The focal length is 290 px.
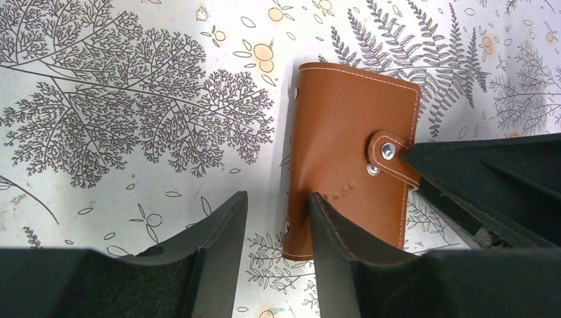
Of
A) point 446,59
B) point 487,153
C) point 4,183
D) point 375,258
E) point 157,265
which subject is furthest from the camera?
point 446,59

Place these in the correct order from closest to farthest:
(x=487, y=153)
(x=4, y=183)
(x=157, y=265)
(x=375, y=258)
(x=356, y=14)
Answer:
(x=157, y=265) → (x=375, y=258) → (x=4, y=183) → (x=487, y=153) → (x=356, y=14)

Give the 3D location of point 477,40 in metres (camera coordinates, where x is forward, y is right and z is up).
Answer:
(0.214, 0.149, 0.093)

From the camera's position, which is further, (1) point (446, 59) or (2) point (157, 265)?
(1) point (446, 59)

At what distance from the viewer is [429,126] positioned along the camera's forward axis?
0.20 metres

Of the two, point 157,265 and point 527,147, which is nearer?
point 157,265

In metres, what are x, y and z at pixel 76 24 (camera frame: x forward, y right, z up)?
(0.129, -0.094, 0.063)

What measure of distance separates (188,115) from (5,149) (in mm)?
76

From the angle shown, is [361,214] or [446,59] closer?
[361,214]

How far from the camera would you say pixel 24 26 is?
0.12m

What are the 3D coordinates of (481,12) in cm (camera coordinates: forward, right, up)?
(21.6, 15.3, 11.5)

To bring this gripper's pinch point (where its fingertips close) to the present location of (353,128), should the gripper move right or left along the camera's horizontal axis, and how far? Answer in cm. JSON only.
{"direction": "right", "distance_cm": 4.2}

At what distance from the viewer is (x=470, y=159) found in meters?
0.14

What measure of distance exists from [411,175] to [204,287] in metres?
0.14

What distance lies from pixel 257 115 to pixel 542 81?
0.827ft

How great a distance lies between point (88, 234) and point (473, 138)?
0.821ft

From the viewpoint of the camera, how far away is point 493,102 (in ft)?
0.72

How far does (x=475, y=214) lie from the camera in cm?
13.5

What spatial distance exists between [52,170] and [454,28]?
263 millimetres

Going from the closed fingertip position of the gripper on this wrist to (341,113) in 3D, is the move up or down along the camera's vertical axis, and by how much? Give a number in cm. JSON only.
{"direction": "up", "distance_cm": 4.5}

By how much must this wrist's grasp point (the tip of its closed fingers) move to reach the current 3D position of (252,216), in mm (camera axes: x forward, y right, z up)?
(5, -14, -11)

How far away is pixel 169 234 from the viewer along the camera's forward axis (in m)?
0.14

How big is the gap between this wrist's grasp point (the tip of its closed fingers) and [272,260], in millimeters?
37

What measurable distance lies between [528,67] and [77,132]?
0.32 m

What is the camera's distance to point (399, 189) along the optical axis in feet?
0.55

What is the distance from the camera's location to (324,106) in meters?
0.15

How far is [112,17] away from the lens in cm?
13.4
